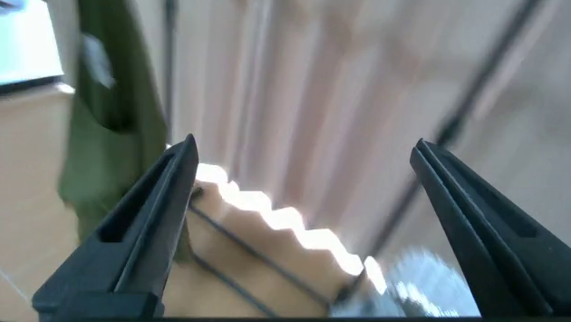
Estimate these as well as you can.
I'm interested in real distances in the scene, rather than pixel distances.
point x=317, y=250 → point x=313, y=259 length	0.048 meters
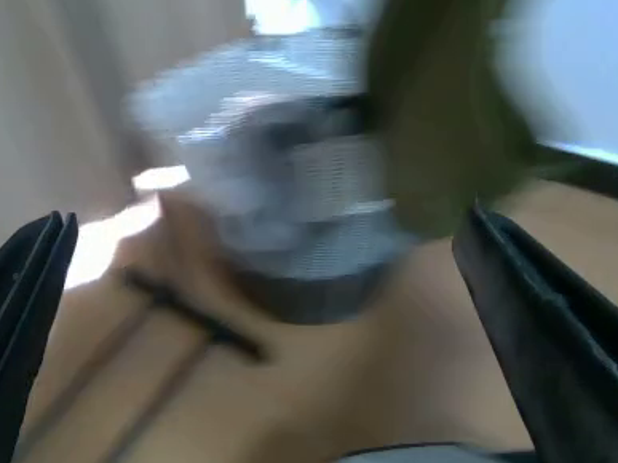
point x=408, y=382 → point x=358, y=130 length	0.522 meters
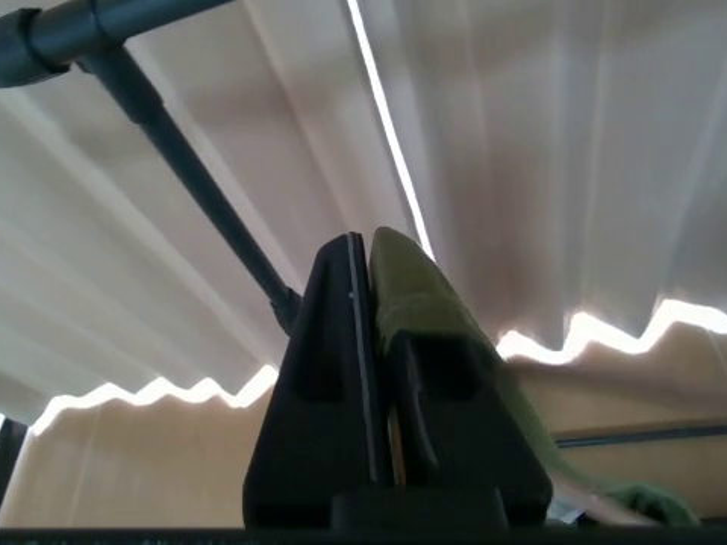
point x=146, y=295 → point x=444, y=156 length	0.640 meters
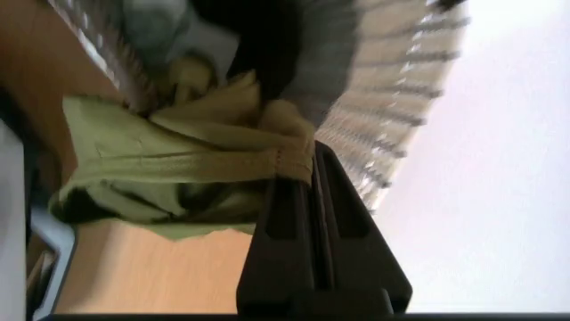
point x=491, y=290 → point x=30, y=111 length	0.878 meters
